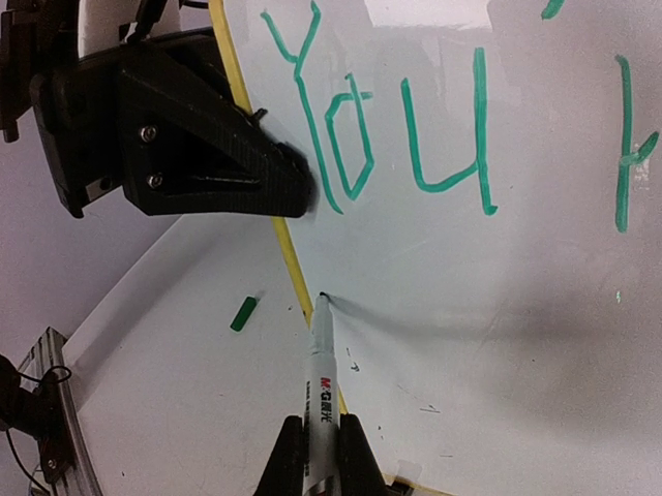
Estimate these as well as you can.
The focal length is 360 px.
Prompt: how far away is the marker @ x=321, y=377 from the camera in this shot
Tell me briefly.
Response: Relative to the camera, the marker @ x=321, y=377 sits at a depth of 10.9 centimetres.

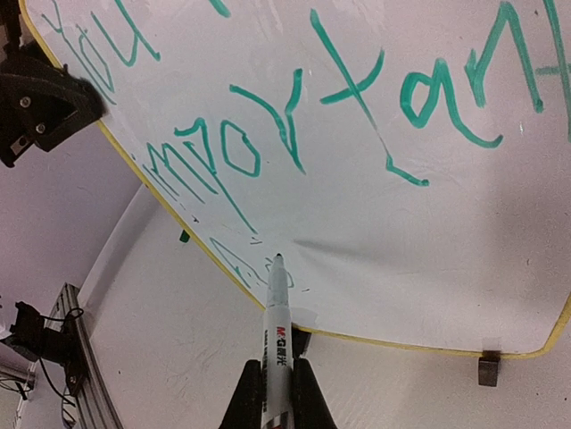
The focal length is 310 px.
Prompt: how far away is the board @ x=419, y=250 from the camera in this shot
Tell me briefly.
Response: Relative to the camera, the board @ x=419, y=250 sits at a depth of 11.3 centimetres.

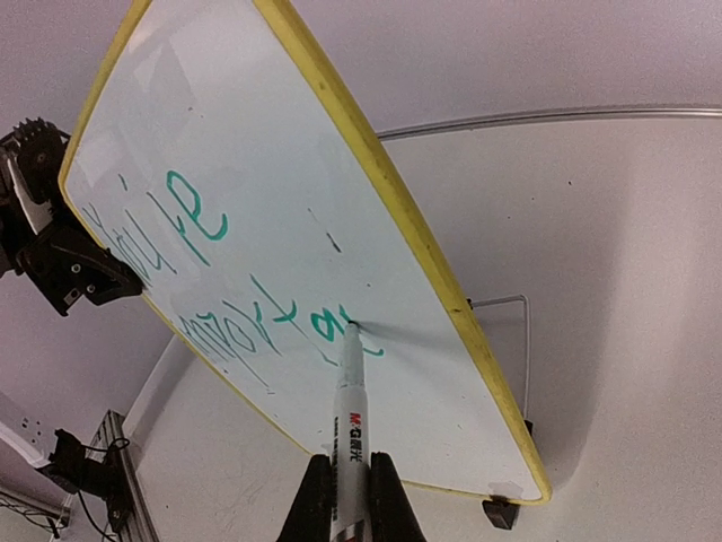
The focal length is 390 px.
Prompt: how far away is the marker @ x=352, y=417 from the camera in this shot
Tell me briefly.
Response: Relative to the camera, the marker @ x=352, y=417 sits at a depth of 10.8 centimetres.

